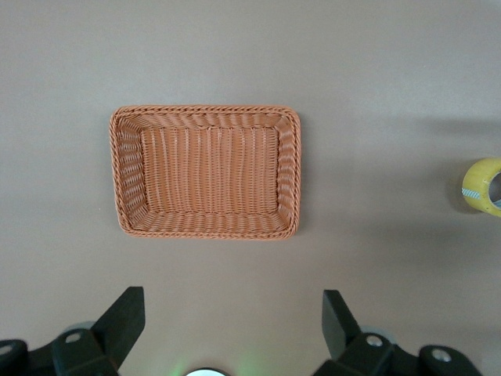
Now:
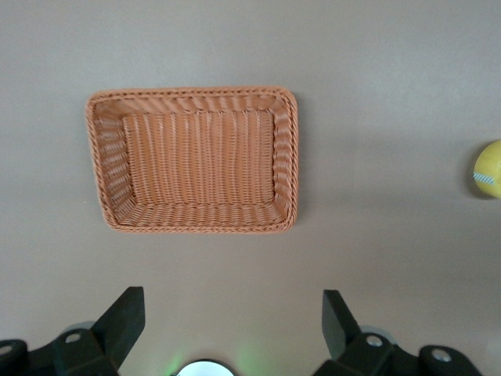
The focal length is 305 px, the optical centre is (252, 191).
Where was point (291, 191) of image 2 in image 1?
[294, 201]
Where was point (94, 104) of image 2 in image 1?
[117, 118]
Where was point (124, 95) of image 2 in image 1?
[145, 110]
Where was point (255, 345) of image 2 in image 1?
[256, 353]
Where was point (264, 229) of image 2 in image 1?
[267, 236]
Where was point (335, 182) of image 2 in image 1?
[334, 194]
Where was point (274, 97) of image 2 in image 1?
[279, 115]
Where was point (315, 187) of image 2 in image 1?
[316, 199]
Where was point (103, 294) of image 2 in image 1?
[111, 298]
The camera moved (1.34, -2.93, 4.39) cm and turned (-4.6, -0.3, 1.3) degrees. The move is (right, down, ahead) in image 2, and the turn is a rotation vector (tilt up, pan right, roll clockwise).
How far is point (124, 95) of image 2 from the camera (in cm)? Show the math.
Same point in image 1: (145, 110)
Lens distortion: small
Without the rotation = (145, 110) rotated by (4.6, 0.3, -1.3) degrees = (142, 86)
Shift in x = 142 − 124 = 18 px
Pixels from centre = 142 − 252 = -110 px
Depth = (focal length × move right − pixels from centre × move ahead) / shift = (305 × 1.34 − (-110) × 4.39) / 18 = (408.7 − (-482.9)) / 18 = 891.6 / 18 = 49.5 cm
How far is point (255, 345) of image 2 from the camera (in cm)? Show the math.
Same point in image 1: (256, 353)
Lens distortion: small
Without the rotation = (256, 353) rotated by (4.6, 0.3, -1.3) degrees = (261, 323)
Shift in y = 323 − 345 = -22 px
Pixels from centre = 323 − 191 = 132 px
Depth = (focal length × move down − pixels from centre × move ahead) / shift = (305 × (-2.93) − 132 × 4.39) / (-22) = (-893.65 − 579.48) / (-22) = -1473.13 / (-22) = 67.0 cm
